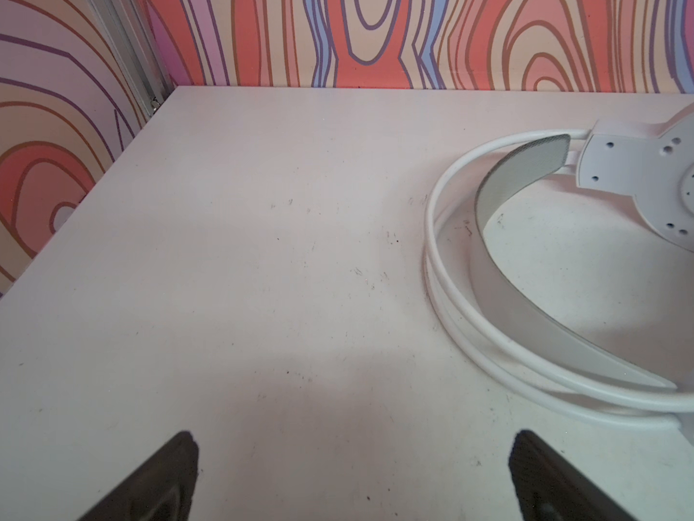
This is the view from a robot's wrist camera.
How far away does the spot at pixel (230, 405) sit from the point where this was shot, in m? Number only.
0.168
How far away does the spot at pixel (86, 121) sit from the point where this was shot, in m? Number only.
0.346
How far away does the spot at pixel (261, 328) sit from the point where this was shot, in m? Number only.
0.194
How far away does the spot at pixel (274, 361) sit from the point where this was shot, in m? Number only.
0.181
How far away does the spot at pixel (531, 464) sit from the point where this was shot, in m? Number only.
0.078
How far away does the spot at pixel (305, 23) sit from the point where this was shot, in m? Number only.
0.370
